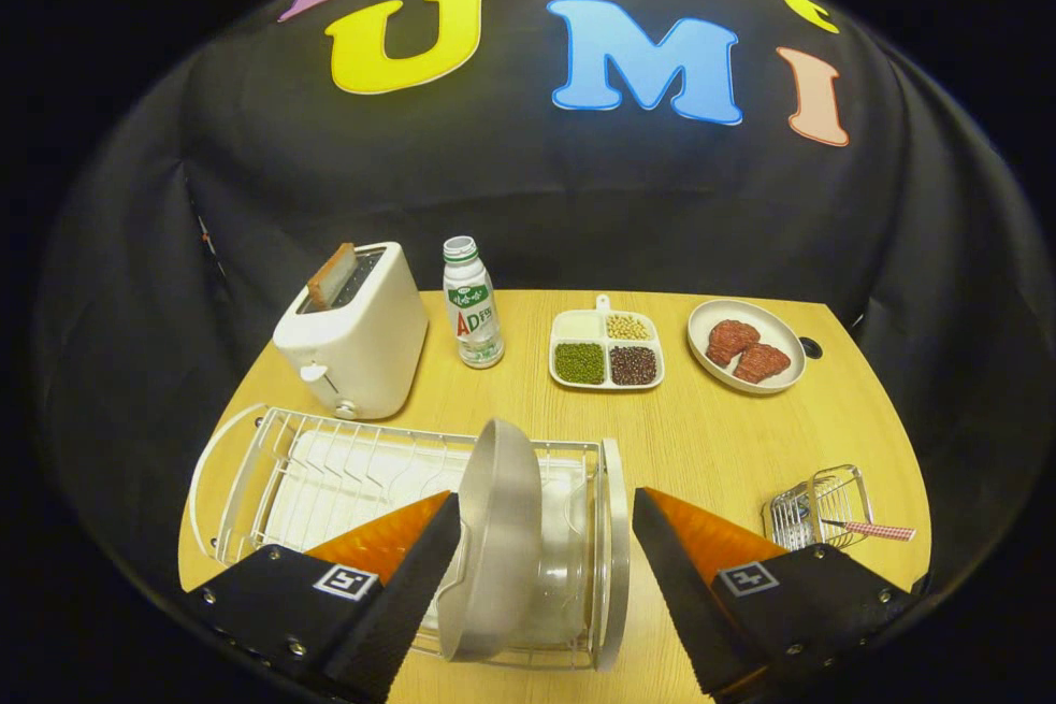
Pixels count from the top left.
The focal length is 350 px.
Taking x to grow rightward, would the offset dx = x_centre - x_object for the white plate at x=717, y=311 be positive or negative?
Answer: negative
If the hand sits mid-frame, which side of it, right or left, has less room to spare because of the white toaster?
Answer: left
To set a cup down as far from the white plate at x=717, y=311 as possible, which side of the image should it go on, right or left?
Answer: left
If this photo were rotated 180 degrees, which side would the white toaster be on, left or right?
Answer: right
